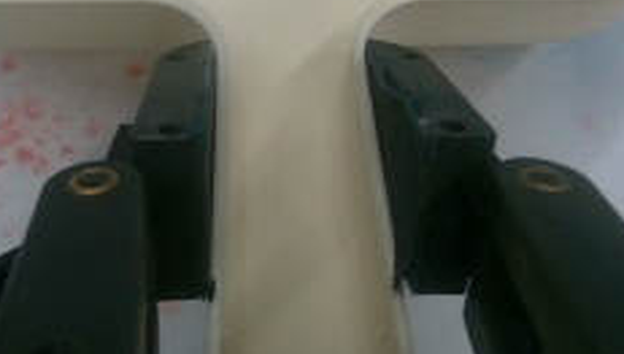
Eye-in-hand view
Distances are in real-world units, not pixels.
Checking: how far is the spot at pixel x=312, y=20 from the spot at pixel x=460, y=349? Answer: It's about 0.079 m.
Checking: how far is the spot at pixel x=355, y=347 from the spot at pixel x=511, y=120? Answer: It's about 0.082 m.
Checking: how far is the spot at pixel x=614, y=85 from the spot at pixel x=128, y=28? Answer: It's about 0.121 m.
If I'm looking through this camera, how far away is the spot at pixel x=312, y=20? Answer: Somewhere near 0.118 m.
